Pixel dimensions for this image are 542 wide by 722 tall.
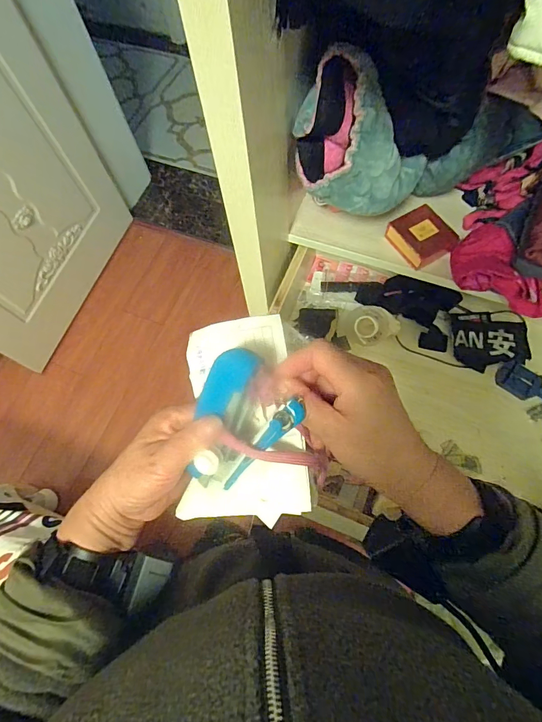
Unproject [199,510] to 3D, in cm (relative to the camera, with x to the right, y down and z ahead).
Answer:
(-5.7, 11.9, 30.0)

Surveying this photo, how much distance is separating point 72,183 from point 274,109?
1.24 meters

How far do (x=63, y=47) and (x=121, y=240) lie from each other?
0.65 metres

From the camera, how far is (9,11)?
101.2 cm

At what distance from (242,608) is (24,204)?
4.492 ft

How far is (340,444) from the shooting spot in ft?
0.82

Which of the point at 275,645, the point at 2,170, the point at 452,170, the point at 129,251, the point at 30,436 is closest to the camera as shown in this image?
the point at 275,645

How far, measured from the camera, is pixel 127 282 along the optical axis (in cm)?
157.7

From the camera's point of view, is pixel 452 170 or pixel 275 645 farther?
pixel 452 170

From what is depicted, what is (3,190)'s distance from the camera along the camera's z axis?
1.11m

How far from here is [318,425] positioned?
256 millimetres

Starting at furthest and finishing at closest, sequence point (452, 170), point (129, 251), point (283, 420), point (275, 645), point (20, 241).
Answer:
point (129, 251) → point (20, 241) → point (452, 170) → point (283, 420) → point (275, 645)

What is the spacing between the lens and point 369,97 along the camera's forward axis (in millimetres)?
391

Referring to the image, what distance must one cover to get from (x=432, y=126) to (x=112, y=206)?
1.44 m

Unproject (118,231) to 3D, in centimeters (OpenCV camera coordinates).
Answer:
(-65.8, -56.0, 163.2)

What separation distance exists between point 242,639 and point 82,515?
0.15m

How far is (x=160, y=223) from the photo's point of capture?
5.527 ft

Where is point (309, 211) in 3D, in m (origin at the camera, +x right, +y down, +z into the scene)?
(0.061, -0.237, 0.597)

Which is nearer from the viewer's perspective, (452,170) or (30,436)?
(452,170)

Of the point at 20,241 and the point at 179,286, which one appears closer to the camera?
the point at 20,241

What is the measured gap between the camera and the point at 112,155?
1552mm

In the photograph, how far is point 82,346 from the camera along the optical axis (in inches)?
58.18

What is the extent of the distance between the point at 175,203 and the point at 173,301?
21.43 inches
